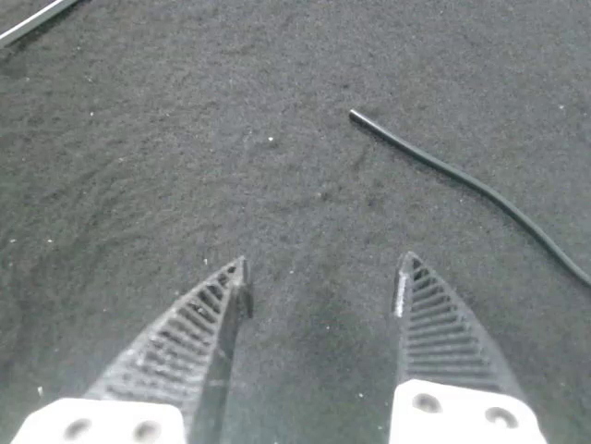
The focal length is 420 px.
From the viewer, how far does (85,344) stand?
0.148 m

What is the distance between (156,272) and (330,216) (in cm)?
6.9

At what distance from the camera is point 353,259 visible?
0.524 ft

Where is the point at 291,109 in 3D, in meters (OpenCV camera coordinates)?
(0.000, -0.046, 0.182)

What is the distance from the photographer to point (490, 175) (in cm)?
17.3

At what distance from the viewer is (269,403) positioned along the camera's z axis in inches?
5.61

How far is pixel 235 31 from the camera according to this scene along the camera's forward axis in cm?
19.5

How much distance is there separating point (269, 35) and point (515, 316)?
157 mm

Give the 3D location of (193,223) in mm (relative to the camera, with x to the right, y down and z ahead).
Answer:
(-38, 3, 163)

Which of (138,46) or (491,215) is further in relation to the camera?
(138,46)

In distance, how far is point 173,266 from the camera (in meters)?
0.158

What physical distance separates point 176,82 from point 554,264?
0.560 feet

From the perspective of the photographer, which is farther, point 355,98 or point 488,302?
point 355,98

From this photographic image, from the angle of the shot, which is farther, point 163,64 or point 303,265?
point 163,64

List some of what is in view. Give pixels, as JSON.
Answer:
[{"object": "thin black cable", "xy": [462, 177]}]

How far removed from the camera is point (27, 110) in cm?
17.9

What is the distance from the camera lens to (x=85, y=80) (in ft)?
0.605

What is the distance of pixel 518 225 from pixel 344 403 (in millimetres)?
96
